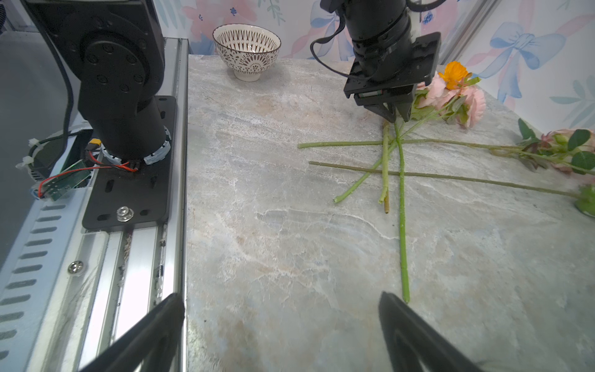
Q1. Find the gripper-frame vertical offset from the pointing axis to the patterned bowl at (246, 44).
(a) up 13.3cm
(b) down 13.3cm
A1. a

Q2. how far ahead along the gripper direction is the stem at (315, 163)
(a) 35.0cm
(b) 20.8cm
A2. b

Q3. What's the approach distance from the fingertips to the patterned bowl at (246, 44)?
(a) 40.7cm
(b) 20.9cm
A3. a

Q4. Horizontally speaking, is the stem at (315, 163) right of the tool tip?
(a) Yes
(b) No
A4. a

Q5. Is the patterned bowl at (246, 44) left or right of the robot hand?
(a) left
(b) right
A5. a

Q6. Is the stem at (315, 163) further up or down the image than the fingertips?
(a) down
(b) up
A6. b

